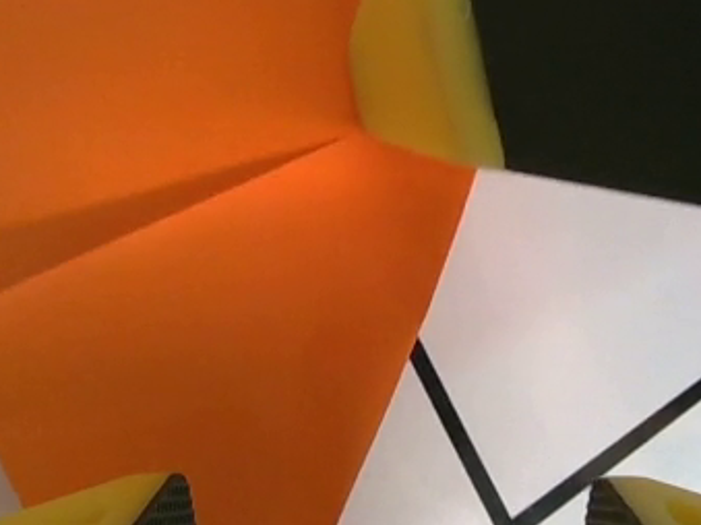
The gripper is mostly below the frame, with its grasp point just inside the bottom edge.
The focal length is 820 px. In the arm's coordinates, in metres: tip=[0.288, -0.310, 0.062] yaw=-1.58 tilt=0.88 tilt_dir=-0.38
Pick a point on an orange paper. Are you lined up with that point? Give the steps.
Orange paper: at (228, 344)
Where the gripper would land, going straight down: (261, 509)
Gap right in the picture ≈ -0.007 m
Gap up in the picture ≈ 0.028 m
Picture right, in the arm's axes = (cos(yaw), sin(yaw)) = (cos(-1.58), sin(-1.58)) = (-0.009, -1.000)
Picture up, in the arm's axes = (-sin(yaw), cos(yaw)) = (1.000, -0.009)
Move = gap right * picture right + gap up * picture up = -0.007 * (-0.009, -1.000) + 0.028 * (1.000, -0.009) = (0.028, 0.007) m
Goal = tip + move = (0.288, -0.310) + (0.028, 0.007) = (0.316, -0.303) m
Distance to move = sqrt(0.028^2 + 0.007^2) = 0.029 m
Lined up (within 0.02 m)? 0.029 >= 0.02, so no
